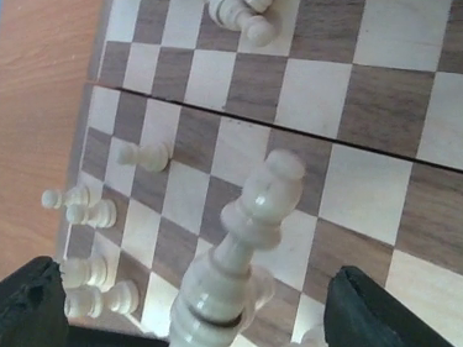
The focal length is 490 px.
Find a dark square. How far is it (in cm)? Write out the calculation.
Location: (387, 100)
Opposite edges: (376, 149), (393, 69)
Span in pixels = sqrt((393 - 376)**2 + (149 - 69)**2) = 82 px
Physical span ~ 2.8 cm
Depth = focal length * physical span / span in pixels = 490 * 2.8 / 82 = 16.7 cm
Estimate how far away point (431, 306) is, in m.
0.146
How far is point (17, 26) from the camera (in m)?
0.525
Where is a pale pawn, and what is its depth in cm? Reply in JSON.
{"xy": [227, 9], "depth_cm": 20.9}
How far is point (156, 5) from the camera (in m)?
0.278
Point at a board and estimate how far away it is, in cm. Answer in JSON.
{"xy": [447, 61], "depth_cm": 15.0}
